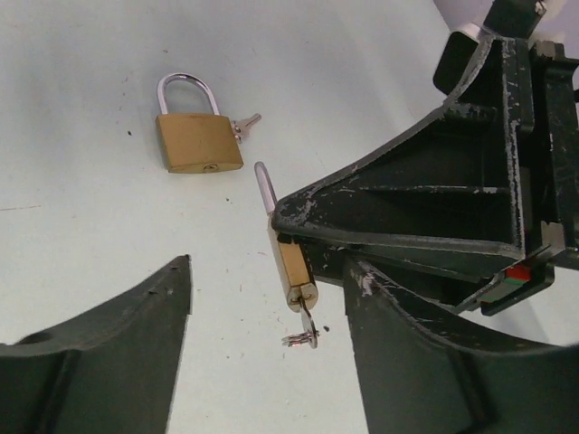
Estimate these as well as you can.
### I want to know how far the spot at pixel (425, 212) is from the camera. Use meters. Just the number.
0.142

### Can you tell how far the spot at pixel (333, 369) is from the camera, in meters? Just the number.
0.324

### In this picture, how far from the camera is the spot at pixel (576, 131), in meters? Just the number.
0.143

### I'd like the distance from the camera to the spot at pixel (27, 155). Use meters. Just the number.
0.262

### How far does the camera sit from the spot at pixel (253, 400), in meters? Just the number.
0.279

### Of the two, the spot at pixel (79, 263) and the spot at pixel (166, 187), which is closest to the camera?
spot at pixel (79, 263)

